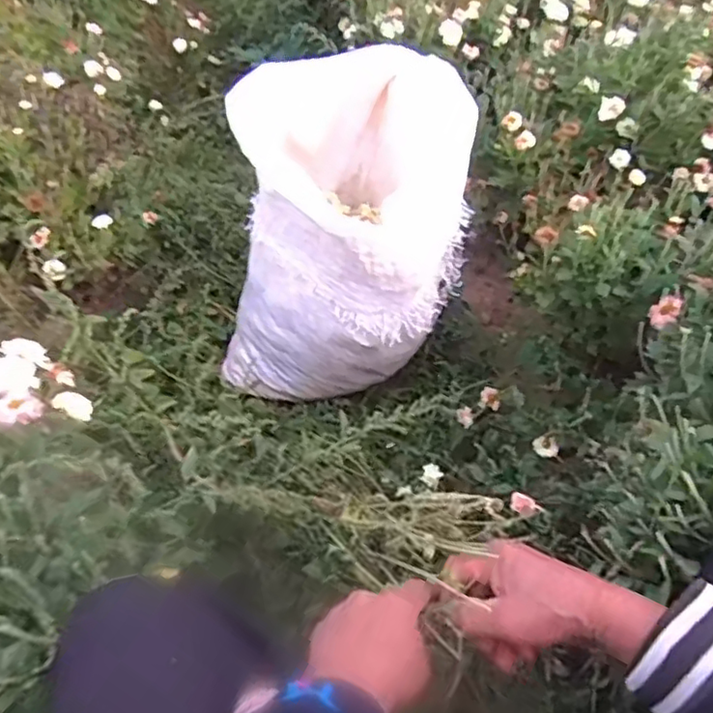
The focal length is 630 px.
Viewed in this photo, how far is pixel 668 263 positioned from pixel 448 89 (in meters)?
0.339

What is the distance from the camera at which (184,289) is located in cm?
105.5

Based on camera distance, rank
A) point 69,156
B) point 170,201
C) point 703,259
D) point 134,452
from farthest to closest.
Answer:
1. point 170,201
2. point 69,156
3. point 134,452
4. point 703,259

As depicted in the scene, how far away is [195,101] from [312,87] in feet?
2.893

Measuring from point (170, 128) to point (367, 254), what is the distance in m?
1.032

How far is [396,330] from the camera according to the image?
30.79 inches

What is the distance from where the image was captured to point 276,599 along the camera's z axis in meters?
0.761

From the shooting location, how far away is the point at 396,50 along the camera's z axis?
781 millimetres

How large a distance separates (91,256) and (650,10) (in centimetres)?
110.6

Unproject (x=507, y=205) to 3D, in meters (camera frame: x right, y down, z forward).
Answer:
(0.230, -0.230, 0.964)

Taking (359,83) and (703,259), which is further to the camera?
(359,83)

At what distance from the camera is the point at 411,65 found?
31.13 inches

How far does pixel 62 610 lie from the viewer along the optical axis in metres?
0.427

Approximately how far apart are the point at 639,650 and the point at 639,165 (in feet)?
2.344

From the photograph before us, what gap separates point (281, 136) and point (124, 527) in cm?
59.8

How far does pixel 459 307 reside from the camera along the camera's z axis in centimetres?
99.3

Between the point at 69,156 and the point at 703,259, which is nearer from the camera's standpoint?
the point at 703,259

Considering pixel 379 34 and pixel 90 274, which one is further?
pixel 379 34

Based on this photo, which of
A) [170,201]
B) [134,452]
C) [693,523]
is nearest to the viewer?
[693,523]

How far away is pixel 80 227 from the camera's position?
35.08 inches

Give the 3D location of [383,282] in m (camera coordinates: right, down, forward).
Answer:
(0.030, -0.084, 0.724)

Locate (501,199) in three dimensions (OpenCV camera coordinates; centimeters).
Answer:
(22.0, -23.8, 95.8)

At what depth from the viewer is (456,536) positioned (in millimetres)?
784
